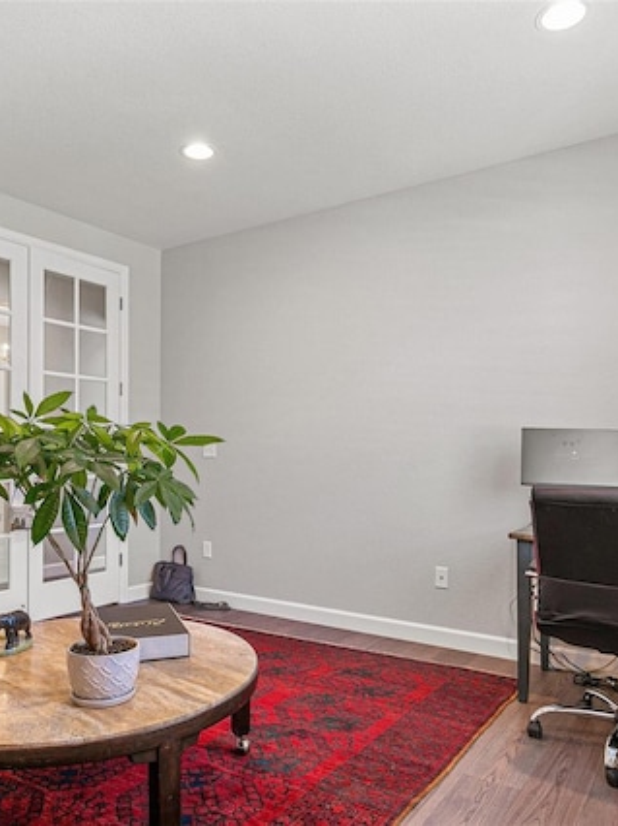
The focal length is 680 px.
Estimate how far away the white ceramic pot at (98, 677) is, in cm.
167.7
